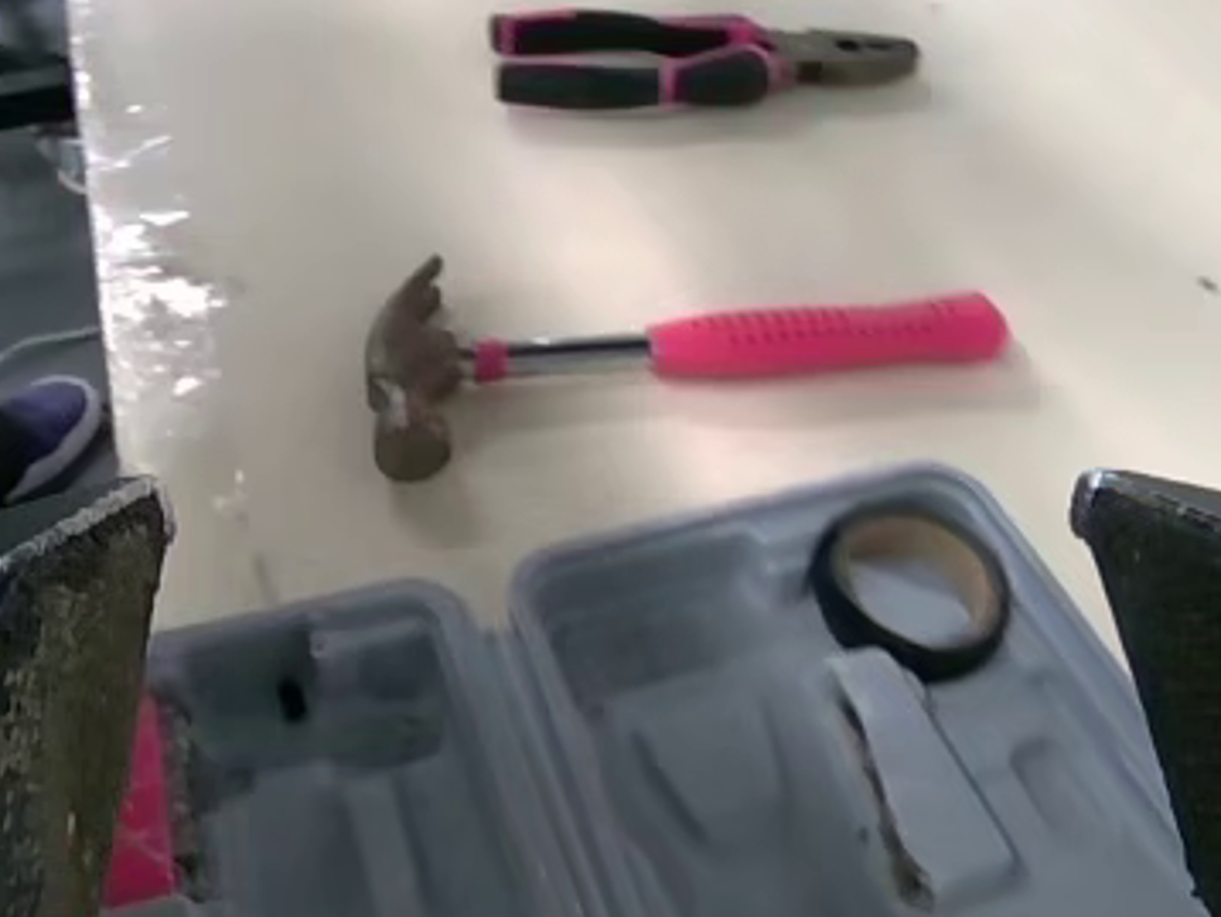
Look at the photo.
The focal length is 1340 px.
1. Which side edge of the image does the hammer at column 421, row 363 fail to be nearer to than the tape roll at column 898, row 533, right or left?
right
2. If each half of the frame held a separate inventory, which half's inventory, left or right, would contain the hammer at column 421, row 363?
left
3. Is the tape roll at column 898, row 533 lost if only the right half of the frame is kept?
no
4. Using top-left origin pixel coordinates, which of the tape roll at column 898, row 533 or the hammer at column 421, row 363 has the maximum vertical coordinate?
the tape roll
